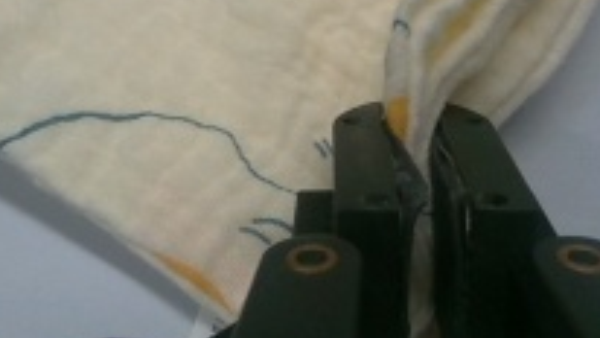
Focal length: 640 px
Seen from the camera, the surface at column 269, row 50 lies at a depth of 0.143 meters.
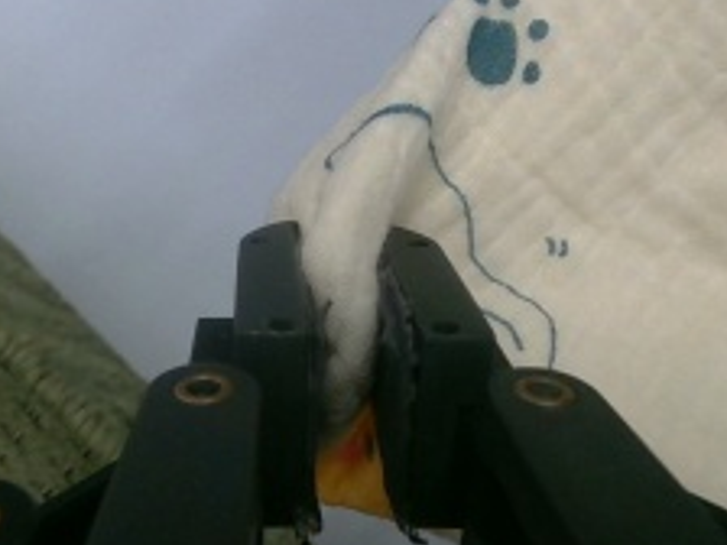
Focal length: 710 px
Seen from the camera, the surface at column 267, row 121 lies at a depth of 0.301 meters.
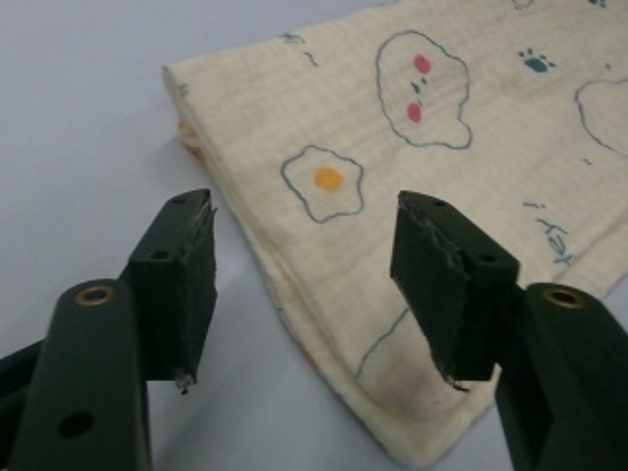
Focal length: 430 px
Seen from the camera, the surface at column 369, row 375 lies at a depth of 0.123 meters.
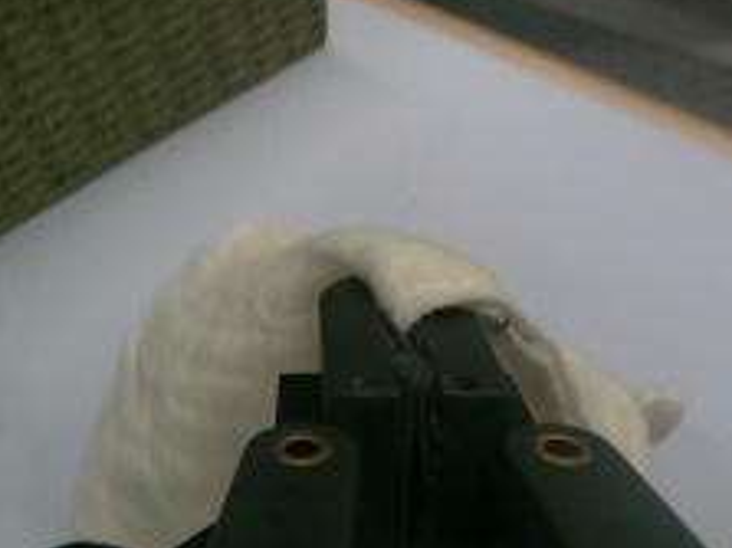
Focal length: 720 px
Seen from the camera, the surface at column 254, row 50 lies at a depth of 0.412 meters.
